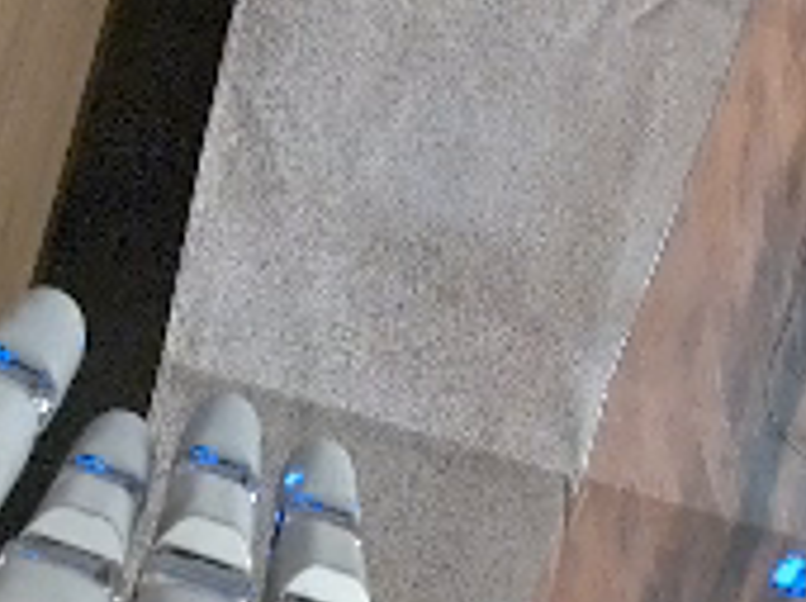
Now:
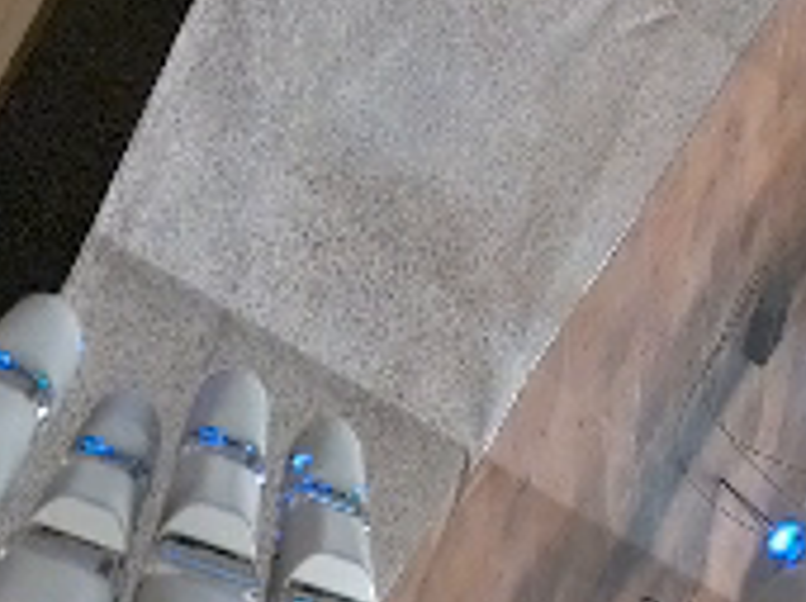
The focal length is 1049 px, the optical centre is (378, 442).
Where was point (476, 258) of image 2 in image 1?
[532, 286]
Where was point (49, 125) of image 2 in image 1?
[97, 269]
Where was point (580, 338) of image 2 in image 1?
[651, 336]
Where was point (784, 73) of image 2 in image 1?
[792, 23]
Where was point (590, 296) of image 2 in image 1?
[650, 292]
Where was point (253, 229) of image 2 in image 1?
[314, 317]
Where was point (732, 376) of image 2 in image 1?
out of view
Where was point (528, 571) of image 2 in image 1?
[650, 578]
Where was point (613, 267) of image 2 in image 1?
[667, 258]
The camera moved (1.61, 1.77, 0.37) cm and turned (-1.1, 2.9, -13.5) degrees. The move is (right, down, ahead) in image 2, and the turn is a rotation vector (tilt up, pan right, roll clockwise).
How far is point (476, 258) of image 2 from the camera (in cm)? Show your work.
Match in image 1: (532, 286)
Lens distortion: small, but non-square pixels can throw off triangulation
Depth: about 48.5 cm
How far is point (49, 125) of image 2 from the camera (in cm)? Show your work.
Match in image 1: (97, 269)
Lens distortion: small, but non-square pixels can throw off triangulation
Depth: about 47.9 cm
